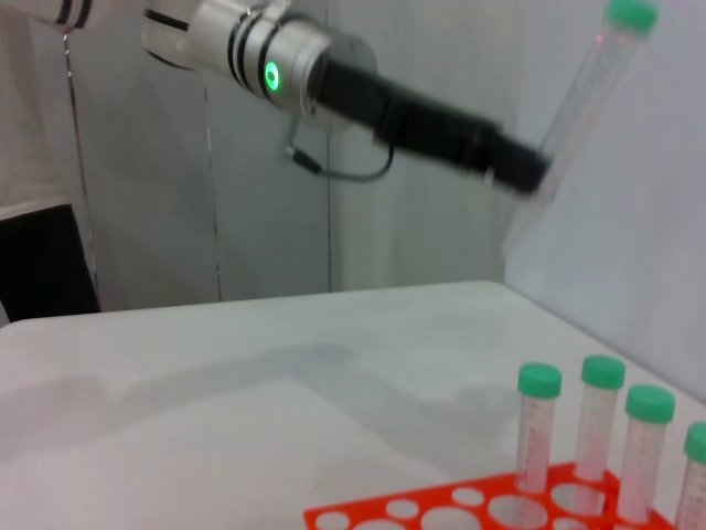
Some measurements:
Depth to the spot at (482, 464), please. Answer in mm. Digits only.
521

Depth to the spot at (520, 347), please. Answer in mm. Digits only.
735

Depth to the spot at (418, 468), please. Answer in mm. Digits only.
514

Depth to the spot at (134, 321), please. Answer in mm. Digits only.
801

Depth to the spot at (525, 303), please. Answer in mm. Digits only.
876

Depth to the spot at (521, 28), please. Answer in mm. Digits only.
824

